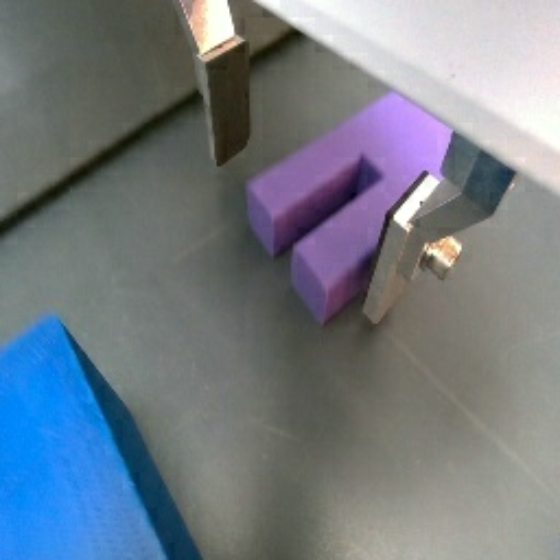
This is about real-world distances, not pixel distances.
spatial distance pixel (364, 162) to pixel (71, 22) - 5.9in
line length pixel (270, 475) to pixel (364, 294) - 2.7in
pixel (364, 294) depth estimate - 5.7in
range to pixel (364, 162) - 6.1in
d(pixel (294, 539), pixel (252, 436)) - 1.1in
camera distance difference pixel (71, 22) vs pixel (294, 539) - 2.4in
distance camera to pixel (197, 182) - 6.9in
